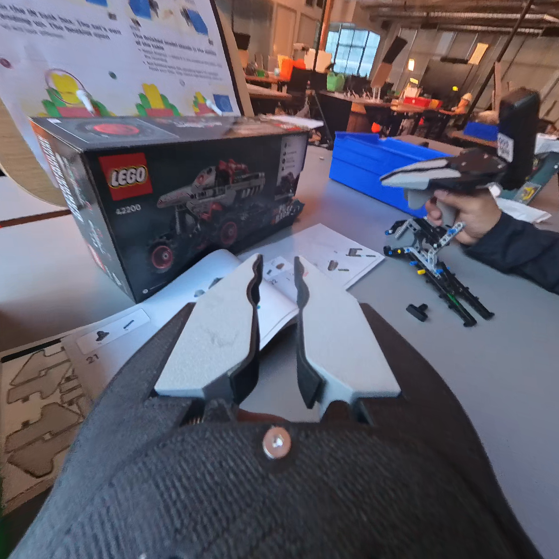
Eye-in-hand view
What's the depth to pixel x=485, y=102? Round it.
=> Looks like 431 cm.
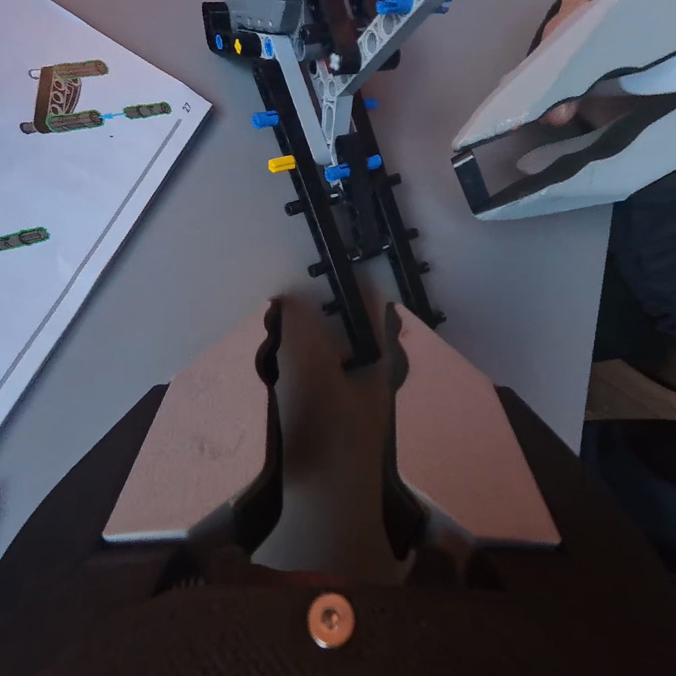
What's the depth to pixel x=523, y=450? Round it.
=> Looks like 8 cm.
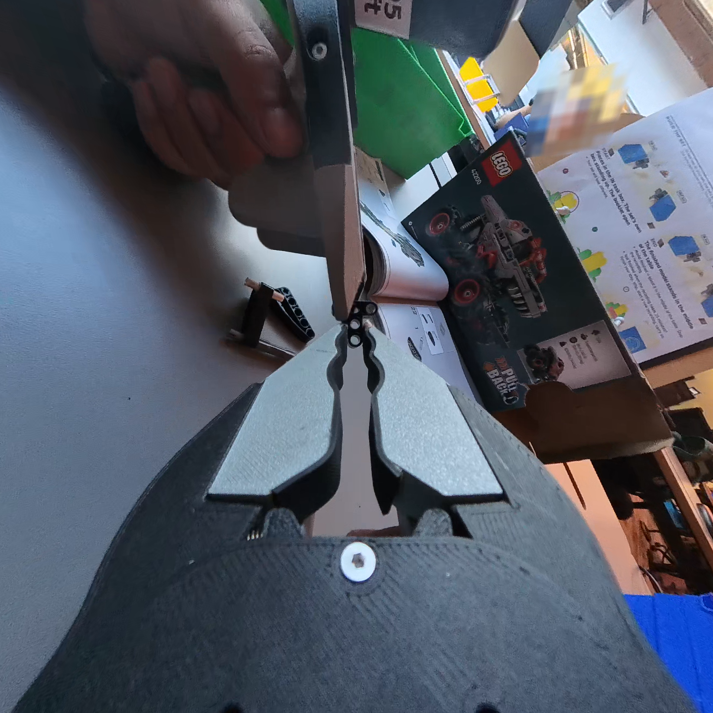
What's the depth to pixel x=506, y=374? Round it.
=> Looks like 33 cm.
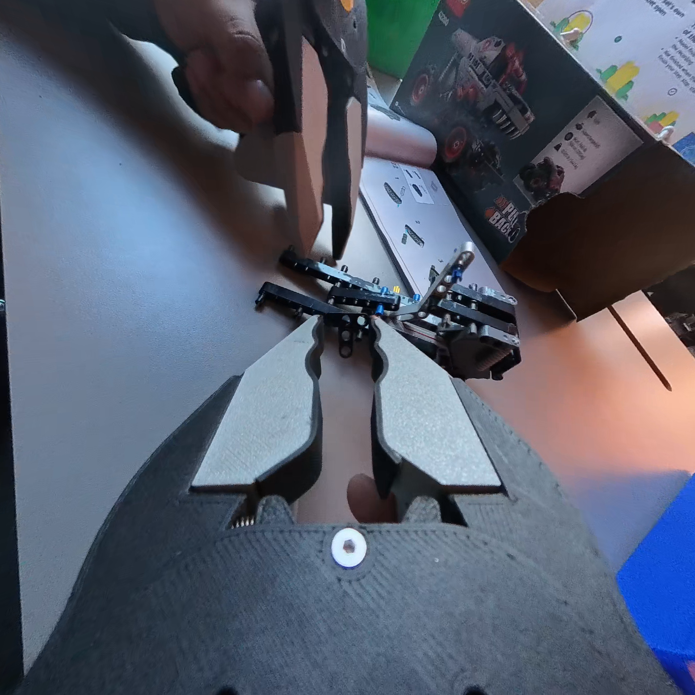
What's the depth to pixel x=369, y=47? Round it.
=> Looks like 40 cm.
